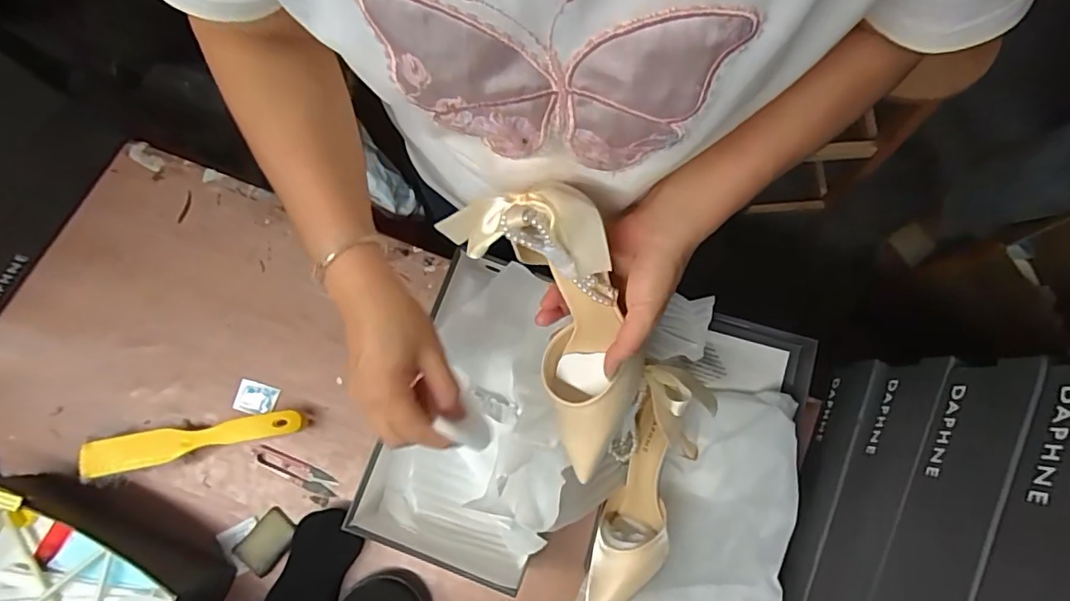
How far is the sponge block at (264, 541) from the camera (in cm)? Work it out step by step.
Edge pixels: (288, 517), (245, 565)
Physical size across the line of sight ~ 7.1 cm
Size in pixels = sqrt((288 - 245)**2 + (565 - 517)**2) = 64 px
Focal length ~ 560 px
Distance = focal length * physical size / size in pixels = 560 * 7.1 / 64 = 62.1 cm
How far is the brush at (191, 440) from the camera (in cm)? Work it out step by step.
Edge pixels: (77, 462), (308, 416)
Physical size across the line of sight ~ 25.7 cm
Size in pixels = sqrt((308 - 77)**2 + (462 - 416)**2) = 236 px
Distance = focal length * physical size / size in pixels = 560 * 25.7 / 236 = 61.0 cm
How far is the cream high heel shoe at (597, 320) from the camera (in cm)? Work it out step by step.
Edge pixels: (452, 214), (596, 471)
Physical size across the line of sight ~ 23.2 cm
Size in pixels = sqrt((596 - 452)**2 + (471 - 214)**2) = 295 px
Distance = focal length * physical size / size in pixels = 560 * 23.2 / 295 = 44.0 cm
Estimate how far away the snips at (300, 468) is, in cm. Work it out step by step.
Edge pixels: (252, 451), (335, 493)
Physical size across the line of sight ~ 10.4 cm
Size in pixels = sqrt((335 - 252)**2 + (493 - 451)**2) = 93 px
Distance = focal length * physical size / size in pixels = 560 * 10.4 / 93 = 62.6 cm
